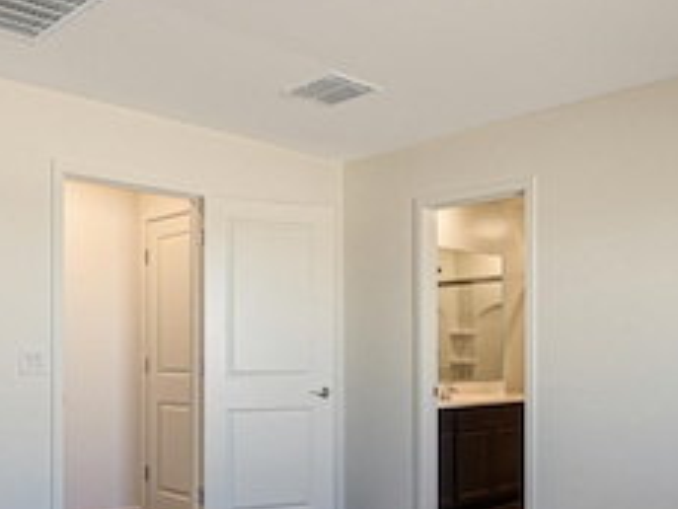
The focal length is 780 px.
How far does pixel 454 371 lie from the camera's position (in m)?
6.73

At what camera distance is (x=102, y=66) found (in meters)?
3.75

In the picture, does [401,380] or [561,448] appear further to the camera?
[401,380]

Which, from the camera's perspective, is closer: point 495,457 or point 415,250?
point 415,250

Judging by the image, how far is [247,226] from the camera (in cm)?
488

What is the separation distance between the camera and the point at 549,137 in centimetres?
438

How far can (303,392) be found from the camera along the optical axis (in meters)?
4.95

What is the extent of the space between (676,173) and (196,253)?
2.68 m

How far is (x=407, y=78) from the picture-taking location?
389cm

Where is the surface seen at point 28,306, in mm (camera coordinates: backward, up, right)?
(-3923, -284, -1559)

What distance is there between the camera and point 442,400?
5.77 m

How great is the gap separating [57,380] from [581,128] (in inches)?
120

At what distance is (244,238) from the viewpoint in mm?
4857

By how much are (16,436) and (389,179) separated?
278cm

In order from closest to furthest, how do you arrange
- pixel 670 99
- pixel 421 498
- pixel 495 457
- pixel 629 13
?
pixel 629 13, pixel 670 99, pixel 421 498, pixel 495 457

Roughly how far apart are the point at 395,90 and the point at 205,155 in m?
1.31

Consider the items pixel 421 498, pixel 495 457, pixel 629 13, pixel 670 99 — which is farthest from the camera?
pixel 495 457

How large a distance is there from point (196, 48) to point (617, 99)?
6.97 ft

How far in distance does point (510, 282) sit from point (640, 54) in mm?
3525

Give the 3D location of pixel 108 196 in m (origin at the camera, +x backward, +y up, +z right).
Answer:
(-5.70, 0.37, -1.65)

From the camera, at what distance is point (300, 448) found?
4857mm

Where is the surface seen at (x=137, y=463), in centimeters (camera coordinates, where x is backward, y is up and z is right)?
(-562, -157, -149)

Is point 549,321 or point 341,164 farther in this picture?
point 341,164
